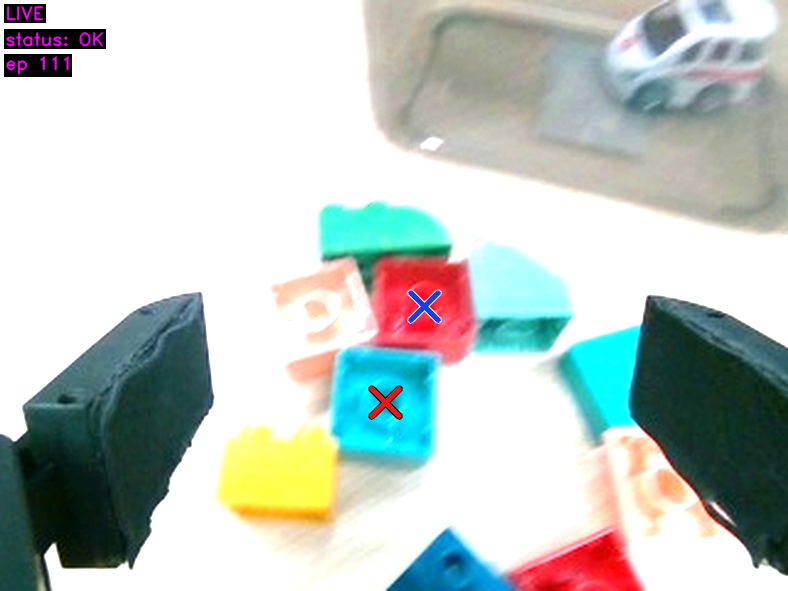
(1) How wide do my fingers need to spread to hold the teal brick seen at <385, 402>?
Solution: About 32 mm
